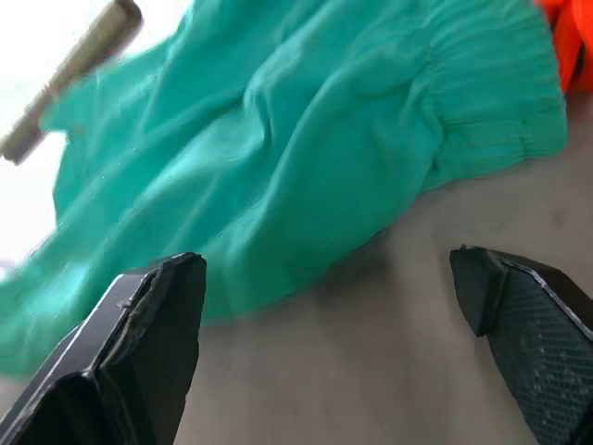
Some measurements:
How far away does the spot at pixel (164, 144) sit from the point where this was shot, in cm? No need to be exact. Its depth is about 18 cm.
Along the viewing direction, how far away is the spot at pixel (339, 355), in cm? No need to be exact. Approximately 11 cm.
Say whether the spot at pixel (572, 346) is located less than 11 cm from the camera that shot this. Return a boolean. true
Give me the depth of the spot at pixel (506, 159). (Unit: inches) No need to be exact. 4 in, roughly.
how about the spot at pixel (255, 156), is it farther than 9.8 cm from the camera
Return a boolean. true
